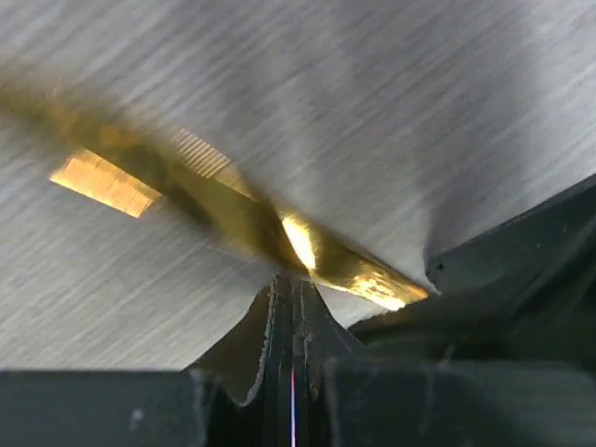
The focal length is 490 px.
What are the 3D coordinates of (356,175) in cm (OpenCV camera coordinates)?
(1.8, -1.4, 14.6)

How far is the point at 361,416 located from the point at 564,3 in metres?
0.153

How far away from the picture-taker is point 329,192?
0.480 ft

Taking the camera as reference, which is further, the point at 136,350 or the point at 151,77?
the point at 136,350

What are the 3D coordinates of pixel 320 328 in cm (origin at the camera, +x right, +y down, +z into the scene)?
(0.5, 2.1, 9.8)

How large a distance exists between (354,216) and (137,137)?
66 millimetres

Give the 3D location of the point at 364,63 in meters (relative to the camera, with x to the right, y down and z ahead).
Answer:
(0.018, -0.044, 0.135)

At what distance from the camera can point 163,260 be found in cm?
14.2

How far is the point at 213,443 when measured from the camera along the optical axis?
36 mm

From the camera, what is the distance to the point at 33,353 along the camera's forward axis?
0.143 meters

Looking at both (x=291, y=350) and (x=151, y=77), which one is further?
(x=151, y=77)

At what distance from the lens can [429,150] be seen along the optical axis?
0.488 feet

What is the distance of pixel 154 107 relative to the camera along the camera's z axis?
12.7 centimetres

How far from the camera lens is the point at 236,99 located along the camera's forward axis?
13.1 cm

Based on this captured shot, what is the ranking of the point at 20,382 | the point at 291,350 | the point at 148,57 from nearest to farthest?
1. the point at 20,382
2. the point at 291,350
3. the point at 148,57

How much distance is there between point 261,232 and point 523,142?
0.087 metres

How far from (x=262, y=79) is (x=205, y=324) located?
75mm

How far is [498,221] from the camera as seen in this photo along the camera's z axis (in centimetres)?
16.4

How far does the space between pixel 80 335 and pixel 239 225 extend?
0.187 ft

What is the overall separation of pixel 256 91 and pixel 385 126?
3.9 cm

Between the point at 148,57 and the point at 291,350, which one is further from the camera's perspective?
the point at 148,57

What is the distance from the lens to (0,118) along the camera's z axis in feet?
0.395

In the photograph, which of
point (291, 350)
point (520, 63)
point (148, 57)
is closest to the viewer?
point (291, 350)
